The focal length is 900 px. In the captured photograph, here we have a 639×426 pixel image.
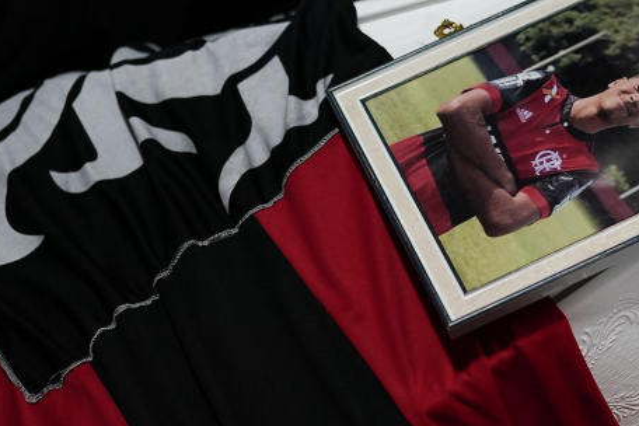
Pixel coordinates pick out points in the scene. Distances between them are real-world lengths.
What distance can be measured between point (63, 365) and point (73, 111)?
0.79ft

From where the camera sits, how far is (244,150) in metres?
0.81

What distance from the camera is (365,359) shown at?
0.73 meters

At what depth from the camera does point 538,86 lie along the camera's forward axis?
769 mm

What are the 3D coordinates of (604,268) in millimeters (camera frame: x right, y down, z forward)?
(228, 44, 720)

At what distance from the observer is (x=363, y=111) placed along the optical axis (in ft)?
2.59

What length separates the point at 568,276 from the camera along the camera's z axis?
0.70 m

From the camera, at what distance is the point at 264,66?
2.76 feet

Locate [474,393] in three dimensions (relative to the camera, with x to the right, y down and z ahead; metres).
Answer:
(0.12, 0.14, 0.72)

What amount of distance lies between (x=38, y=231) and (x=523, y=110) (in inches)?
17.5

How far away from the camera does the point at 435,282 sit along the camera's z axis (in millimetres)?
710

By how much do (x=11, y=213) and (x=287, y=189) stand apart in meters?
0.25

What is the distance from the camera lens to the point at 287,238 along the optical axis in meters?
0.78

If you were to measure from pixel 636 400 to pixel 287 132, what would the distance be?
0.38m

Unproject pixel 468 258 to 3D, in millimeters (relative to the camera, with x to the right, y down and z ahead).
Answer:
(119, 36, 716)

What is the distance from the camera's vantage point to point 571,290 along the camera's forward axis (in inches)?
29.4

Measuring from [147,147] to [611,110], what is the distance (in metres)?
0.41
